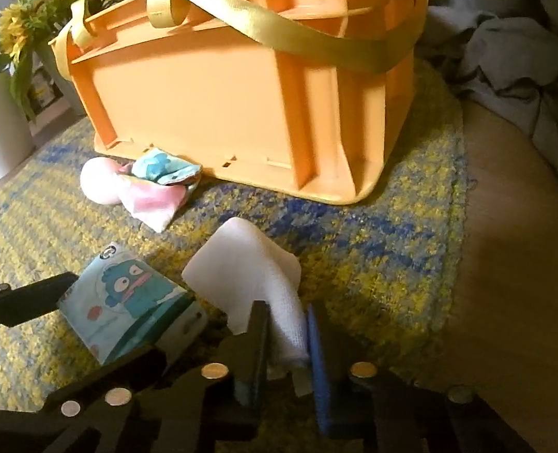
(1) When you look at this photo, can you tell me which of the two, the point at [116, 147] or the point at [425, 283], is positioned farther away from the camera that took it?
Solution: The point at [116, 147].
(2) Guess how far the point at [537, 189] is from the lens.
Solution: 7.0 in.
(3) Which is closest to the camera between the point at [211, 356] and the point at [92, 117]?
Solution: The point at [211, 356].
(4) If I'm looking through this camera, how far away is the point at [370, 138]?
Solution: 6.9 in.
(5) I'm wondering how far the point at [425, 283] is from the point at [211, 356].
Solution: 4.2 in.
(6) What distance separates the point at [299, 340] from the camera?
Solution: 4.1 in.
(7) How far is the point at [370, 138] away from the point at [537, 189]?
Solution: 5.5 in.
